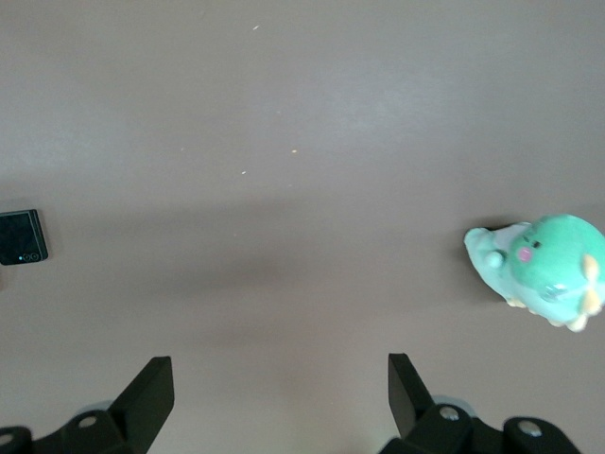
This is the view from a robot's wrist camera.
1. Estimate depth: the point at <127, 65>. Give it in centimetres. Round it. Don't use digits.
fifty-two centimetres
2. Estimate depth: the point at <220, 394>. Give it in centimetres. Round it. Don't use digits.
sixty-three centimetres
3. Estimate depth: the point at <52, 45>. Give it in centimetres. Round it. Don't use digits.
fifty-two centimetres
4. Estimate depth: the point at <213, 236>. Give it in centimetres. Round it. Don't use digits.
fifty-seven centimetres
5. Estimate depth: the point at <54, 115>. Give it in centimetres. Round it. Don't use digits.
fifty-four centimetres
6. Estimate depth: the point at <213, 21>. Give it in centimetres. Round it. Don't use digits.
fifty-one centimetres
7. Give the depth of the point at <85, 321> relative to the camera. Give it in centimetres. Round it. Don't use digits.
sixty-one centimetres
